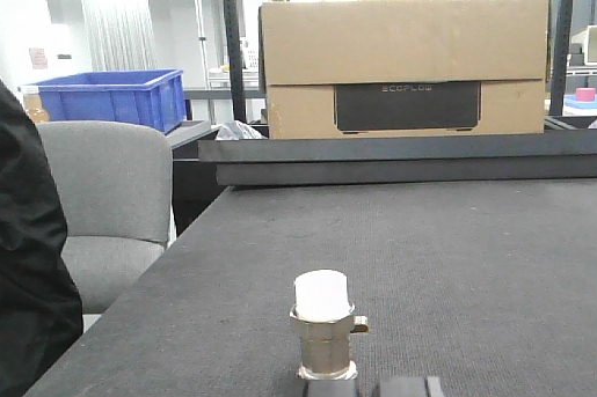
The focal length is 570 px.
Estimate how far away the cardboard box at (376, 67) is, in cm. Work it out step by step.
Actual size ≈ 46.2 cm
Endpoints: (262, 70), (545, 65)
Apparent size = sqrt((545 - 262)^2 + (70 - 65)^2) = 283 px
Depth = focal length * actual size / apparent size = 570 * 46.2 / 283 = 93.1 cm
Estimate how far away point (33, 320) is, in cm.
71.8
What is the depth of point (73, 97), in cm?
149.1
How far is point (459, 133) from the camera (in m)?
0.96
